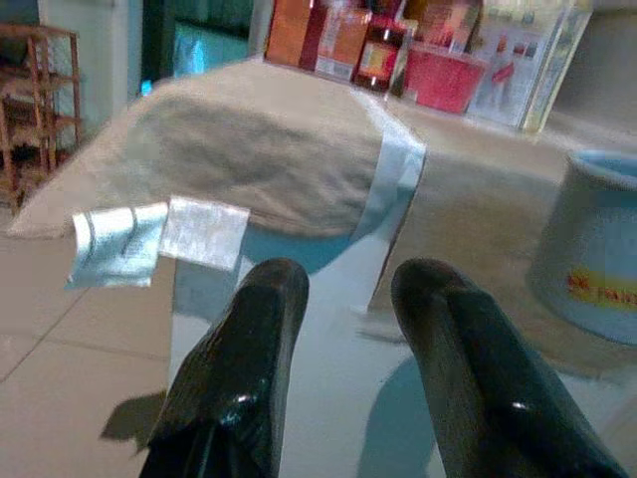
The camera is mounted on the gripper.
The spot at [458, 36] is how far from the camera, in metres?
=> The z-distance from the camera to the spot at [458, 36] is 0.617 metres.
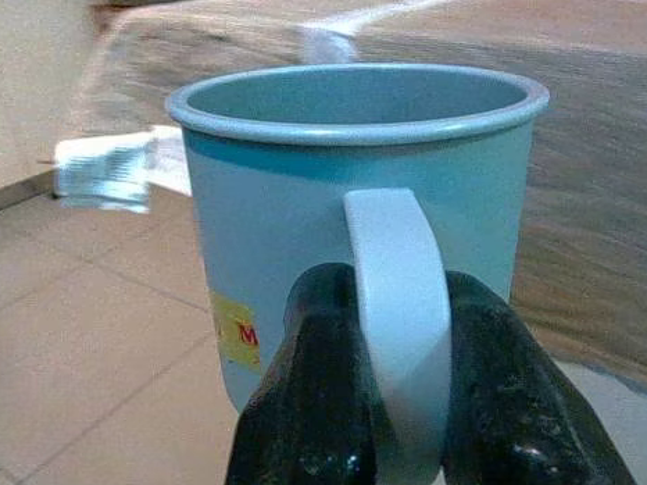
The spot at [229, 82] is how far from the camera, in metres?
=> The z-distance from the camera to the spot at [229, 82] is 0.159 metres.
